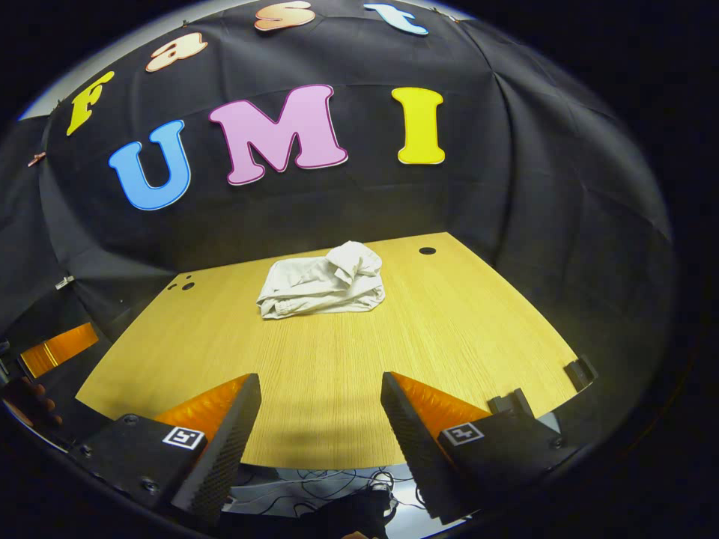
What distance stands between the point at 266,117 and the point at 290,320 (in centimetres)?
61.9

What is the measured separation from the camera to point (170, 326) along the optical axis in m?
0.503

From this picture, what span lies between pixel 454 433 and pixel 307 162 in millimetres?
728

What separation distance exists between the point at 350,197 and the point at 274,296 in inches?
17.21

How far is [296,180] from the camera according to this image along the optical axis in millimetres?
663

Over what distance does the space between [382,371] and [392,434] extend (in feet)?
0.426

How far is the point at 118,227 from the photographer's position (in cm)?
55.7

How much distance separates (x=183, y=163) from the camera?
50.3 centimetres

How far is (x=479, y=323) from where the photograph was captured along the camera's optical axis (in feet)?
1.466

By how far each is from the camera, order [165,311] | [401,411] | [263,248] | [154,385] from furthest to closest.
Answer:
1. [263,248]
2. [165,311]
3. [154,385]
4. [401,411]

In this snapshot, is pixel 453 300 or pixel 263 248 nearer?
pixel 453 300

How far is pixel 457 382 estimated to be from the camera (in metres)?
0.329

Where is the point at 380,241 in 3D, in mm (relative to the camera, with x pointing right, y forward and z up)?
(82, 889, 118)

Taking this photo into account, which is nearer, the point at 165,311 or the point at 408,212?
the point at 165,311

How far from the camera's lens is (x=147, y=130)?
0.379 meters

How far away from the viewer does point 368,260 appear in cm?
60.1

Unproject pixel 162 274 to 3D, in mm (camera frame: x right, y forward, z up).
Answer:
(-809, 754, -18)

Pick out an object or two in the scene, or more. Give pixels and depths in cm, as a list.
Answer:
- tabletop (466, 329): 43.7 cm
